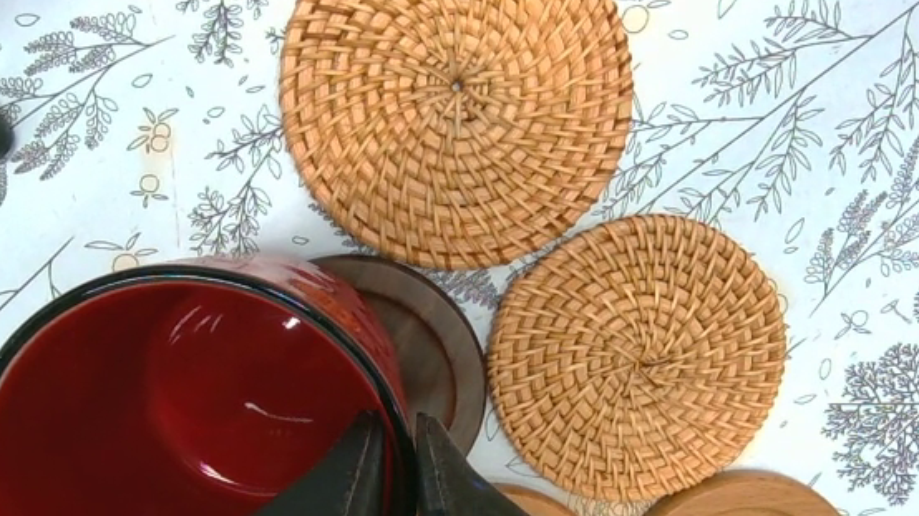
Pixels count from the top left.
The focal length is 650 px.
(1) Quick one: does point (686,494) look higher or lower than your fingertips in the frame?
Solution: Point (686,494) is lower in the frame.
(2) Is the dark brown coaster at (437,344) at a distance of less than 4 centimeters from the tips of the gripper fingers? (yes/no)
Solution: no
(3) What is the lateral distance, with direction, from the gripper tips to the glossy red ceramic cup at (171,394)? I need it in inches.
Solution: 2.5 inches left, more or less.
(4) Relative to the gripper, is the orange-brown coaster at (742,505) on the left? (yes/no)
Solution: no
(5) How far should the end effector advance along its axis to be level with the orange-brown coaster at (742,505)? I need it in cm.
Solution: I'd say 2.1 centimeters.
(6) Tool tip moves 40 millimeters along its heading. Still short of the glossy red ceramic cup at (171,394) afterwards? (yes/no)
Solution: no
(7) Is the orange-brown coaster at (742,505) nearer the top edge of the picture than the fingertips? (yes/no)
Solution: No.
